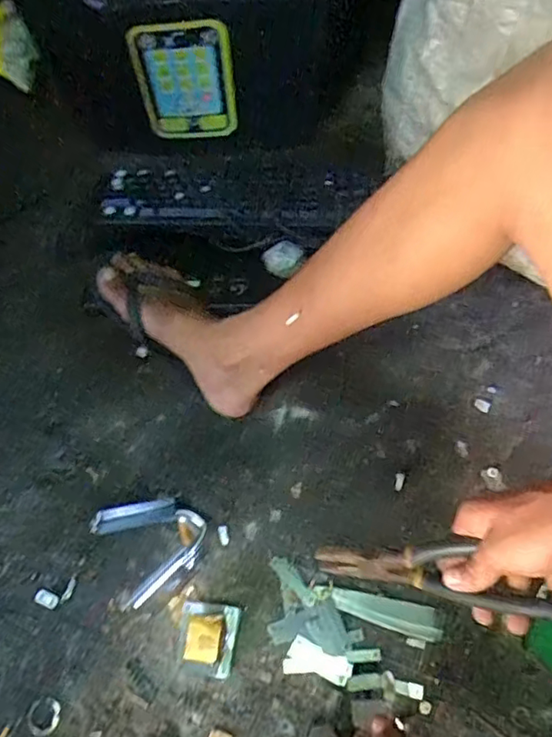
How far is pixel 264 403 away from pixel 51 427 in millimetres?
264

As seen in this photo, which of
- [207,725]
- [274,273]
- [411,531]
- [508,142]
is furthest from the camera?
[274,273]

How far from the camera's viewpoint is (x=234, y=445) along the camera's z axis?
0.705m

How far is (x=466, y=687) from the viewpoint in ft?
1.950

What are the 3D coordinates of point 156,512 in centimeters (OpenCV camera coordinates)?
(-12.4, 14.9, 61.0)

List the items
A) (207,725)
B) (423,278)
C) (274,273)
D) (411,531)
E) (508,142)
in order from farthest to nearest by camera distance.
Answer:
1. (274,273)
2. (411,531)
3. (207,725)
4. (423,278)
5. (508,142)

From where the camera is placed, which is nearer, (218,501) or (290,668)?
(290,668)

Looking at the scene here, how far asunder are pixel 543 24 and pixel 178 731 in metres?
0.772

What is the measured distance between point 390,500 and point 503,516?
30.3 centimetres

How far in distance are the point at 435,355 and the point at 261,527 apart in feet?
1.020

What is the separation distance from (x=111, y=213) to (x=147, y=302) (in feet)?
0.493

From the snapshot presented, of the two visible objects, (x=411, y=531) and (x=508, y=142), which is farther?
(x=411, y=531)

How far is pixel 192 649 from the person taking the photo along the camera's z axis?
0.574 m

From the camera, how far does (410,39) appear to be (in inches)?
28.66

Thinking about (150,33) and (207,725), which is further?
(150,33)

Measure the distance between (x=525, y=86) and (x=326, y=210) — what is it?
1.246 feet

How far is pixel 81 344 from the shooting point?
2.503ft

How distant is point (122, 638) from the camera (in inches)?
24.68

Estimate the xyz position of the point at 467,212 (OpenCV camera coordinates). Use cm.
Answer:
(14.1, -11.4, 43.2)

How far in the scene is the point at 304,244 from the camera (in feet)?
2.495

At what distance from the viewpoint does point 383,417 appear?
72.5 centimetres

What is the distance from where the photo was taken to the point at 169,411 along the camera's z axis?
71.4cm

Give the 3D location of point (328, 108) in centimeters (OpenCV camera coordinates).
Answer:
(8.5, -42.2, 95.5)
